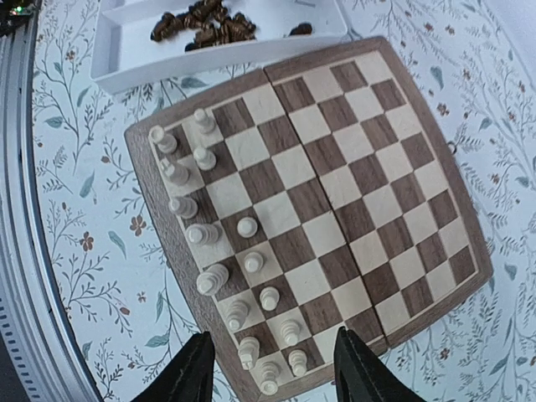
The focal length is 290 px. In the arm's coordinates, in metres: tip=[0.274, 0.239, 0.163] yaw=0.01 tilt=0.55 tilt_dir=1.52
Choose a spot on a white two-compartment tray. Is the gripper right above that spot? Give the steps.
White two-compartment tray: pixel (129, 60)
Spot straight below the gripper: (266, 282)
Gap right in the picture: about -0.150 m
Gap up in the picture: about 0.230 m
Picture right, in the arm's axes = (cos(yaw), sin(yaw)) = (cos(0.01), sin(0.01)) = (1.000, 0.010)
Picture up, in the arm's axes = (-sin(yaw), cos(yaw)) = (-0.010, 1.000)
Move = gap right * picture right + gap up * picture up = -0.150 * (1.000, 0.010) + 0.230 * (-0.010, 1.000) = (-0.152, 0.229) m
Goal = tip + move = (0.274, 0.239) + (-0.152, 0.229) = (0.122, 0.468) m
Distance to move = sqrt((-0.152)^2 + 0.229^2) = 0.275 m
Lined up (within 0.02 m)? 0.275 >= 0.02, so no
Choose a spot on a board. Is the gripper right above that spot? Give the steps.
Board: pixel (328, 146)
Spot straight below the gripper: (266, 282)
Gap right in the picture: about 0.056 m
Gap up in the picture: about 0.113 m
Picture right, in the arm's axes = (cos(yaw), sin(yaw)) = (cos(0.01), sin(0.01)) = (1.000, 0.010)
Picture up, in the arm's axes = (-sin(yaw), cos(yaw)) = (-0.010, 1.000)
Move = gap right * picture right + gap up * picture up = 0.056 * (1.000, 0.010) + 0.113 * (-0.010, 1.000) = (0.055, 0.114) m
Goal = tip + move = (0.274, 0.239) + (0.055, 0.114) = (0.329, 0.353) m
Distance to move = sqrt(0.055^2 + 0.114^2) = 0.127 m
Lined up (within 0.02 m)? 0.127 >= 0.02, so no
